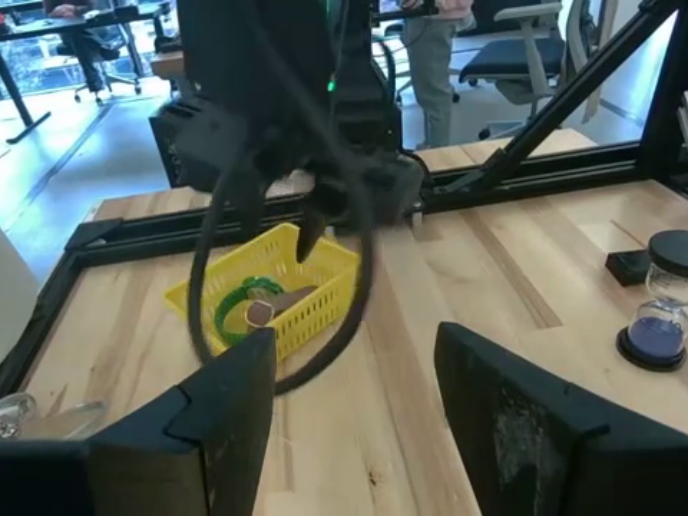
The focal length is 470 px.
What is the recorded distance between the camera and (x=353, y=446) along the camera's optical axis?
33.2 centimetres

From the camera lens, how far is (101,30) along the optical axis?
3.553 m

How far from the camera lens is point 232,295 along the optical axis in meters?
0.441

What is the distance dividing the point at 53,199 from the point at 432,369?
299.2 cm

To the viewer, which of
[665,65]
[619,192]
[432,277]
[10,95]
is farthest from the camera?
[10,95]

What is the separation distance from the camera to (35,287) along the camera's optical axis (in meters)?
0.223

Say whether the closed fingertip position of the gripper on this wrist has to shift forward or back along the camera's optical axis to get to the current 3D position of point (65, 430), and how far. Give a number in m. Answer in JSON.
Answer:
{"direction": "forward", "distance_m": 0.208}

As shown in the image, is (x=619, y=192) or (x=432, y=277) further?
(x=619, y=192)

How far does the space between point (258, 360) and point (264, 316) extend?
30.5 cm

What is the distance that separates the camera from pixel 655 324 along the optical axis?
0.360 metres

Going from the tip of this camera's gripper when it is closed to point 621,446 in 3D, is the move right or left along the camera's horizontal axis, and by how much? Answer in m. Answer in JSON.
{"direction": "right", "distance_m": 0.029}

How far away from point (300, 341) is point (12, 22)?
4288 millimetres

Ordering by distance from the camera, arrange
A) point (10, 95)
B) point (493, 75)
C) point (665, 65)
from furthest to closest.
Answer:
point (10, 95), point (493, 75), point (665, 65)

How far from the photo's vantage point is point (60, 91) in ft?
12.543

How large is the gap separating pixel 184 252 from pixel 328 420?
31.0 cm

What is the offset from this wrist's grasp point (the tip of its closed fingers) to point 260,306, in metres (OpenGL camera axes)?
(-0.075, -0.020, -0.278)

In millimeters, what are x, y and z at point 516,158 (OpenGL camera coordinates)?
(202, 117, -557)

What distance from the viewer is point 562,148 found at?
67.6 centimetres

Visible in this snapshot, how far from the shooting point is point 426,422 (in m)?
0.343

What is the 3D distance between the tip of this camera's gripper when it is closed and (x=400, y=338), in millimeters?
313

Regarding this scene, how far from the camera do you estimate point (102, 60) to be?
3732 millimetres

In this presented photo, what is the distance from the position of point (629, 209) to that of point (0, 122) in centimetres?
461.2

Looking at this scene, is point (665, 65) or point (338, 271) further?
point (665, 65)

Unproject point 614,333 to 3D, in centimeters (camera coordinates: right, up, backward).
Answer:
(22.6, -6.3, -39.9)

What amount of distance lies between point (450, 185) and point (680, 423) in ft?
1.109

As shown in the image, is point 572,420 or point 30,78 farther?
point 30,78

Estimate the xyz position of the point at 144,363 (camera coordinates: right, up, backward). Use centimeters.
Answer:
(-18.5, -9.7, -41.6)
